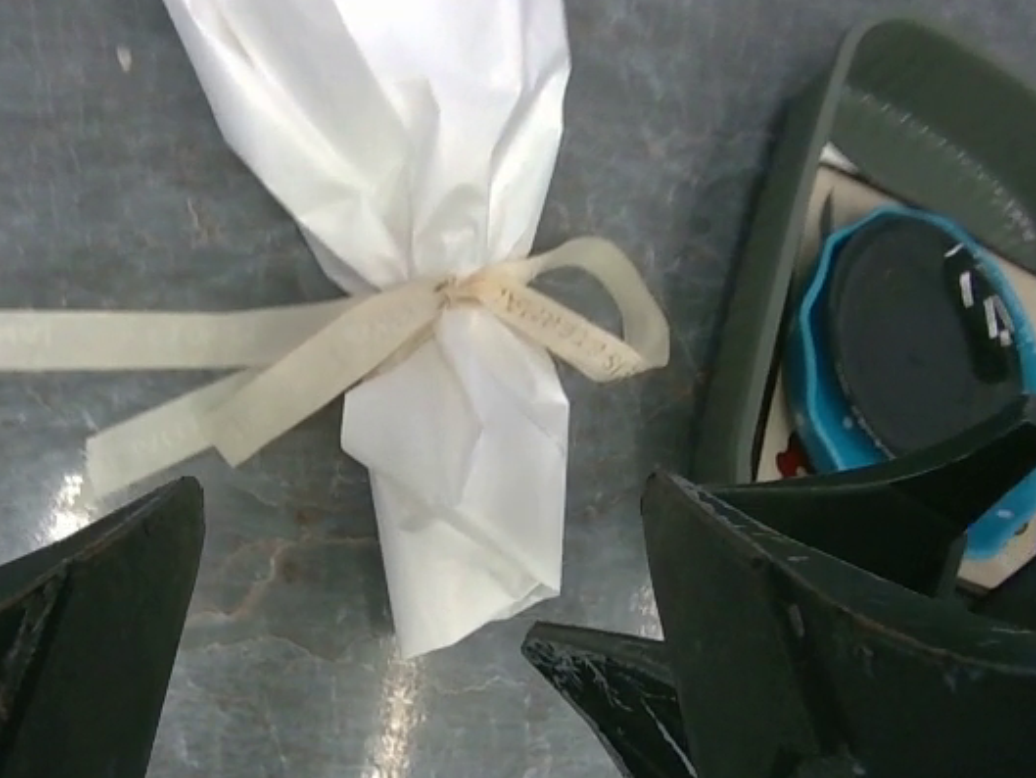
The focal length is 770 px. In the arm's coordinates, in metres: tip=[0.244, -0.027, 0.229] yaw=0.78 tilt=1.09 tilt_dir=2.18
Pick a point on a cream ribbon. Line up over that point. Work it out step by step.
Cream ribbon: at (308, 353)
Going straight down, the gripper lands at: (281, 527)
Offset right in the picture ≈ 0.002 m
Offset up in the picture ≈ 0.067 m
Picture right, in the arm's axes = (cos(yaw), sin(yaw)) = (cos(0.78), sin(0.78)) = (0.711, 0.703)
Picture up, in the arm's axes = (-sin(yaw), cos(yaw)) = (-0.703, 0.711)
Move = offset right · picture right + offset up · picture up = 0.002 · (0.711, 0.703) + 0.067 · (-0.703, 0.711) = (-0.046, 0.049) m
Goal = tip + move = (0.244, -0.027) + (-0.046, 0.049) = (0.198, 0.022) m
Distance to move = √((-0.046)² + 0.049²) = 0.067 m
Already lined up (within 0.02 m)? 0.067 ≥ 0.02, so no
